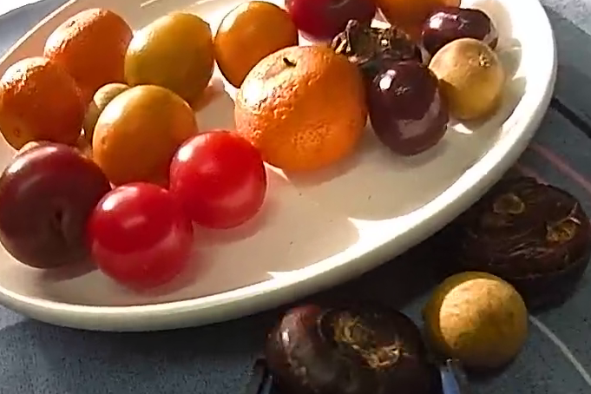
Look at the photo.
is the white oval plate at (335, 225) left or right of the red fruit at (219, 170) in this picture?
Answer: right
With the gripper fingers opening to 0.08 meters, is the orange at (301, 103) too wide to fit between them?
Answer: No
